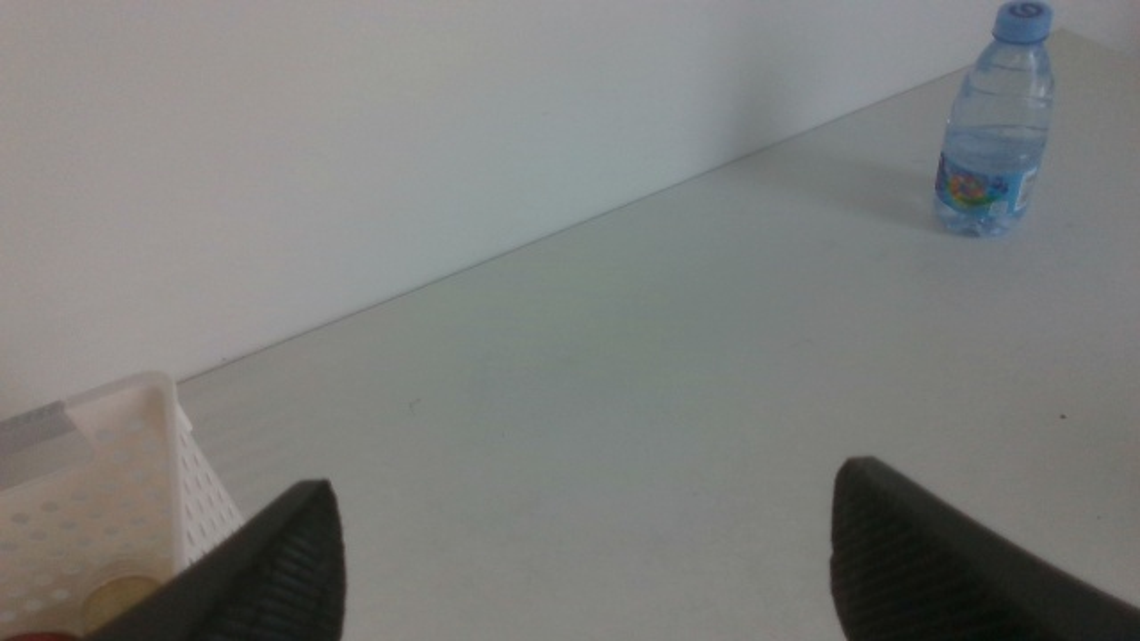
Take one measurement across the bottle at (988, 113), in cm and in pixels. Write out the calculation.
Real span ≈ 6.5 cm
Edge pixels: (952, 105), (1050, 129)
Span in pixels = sqrt((1050 - 952)^2 + (129 - 105)^2) = 101 px
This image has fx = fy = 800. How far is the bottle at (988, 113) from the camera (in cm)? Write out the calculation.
Distance = focal length * real span / span in pixels = 800 * 6.5 / 101 = 51.5 cm
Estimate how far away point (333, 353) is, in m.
0.627
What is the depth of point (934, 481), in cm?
46.3
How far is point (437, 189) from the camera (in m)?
0.614
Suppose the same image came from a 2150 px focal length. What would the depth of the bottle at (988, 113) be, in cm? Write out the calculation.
Distance = focal length * real span / span in pixels = 2150 * 6.5 / 101 = 138.4 cm
